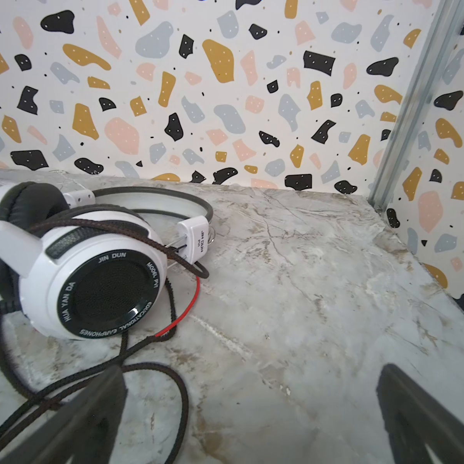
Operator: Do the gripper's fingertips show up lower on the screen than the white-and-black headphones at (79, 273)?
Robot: yes
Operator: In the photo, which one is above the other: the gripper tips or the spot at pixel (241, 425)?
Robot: the gripper tips
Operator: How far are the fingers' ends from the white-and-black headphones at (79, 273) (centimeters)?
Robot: around 13 centimetres
